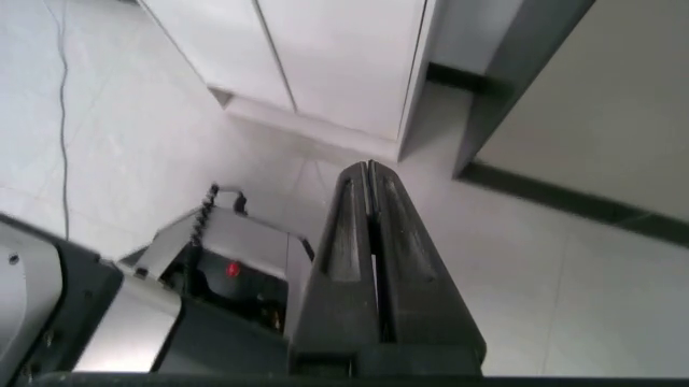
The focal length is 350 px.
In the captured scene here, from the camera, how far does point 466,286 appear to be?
1084mm

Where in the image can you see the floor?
[570, 290]
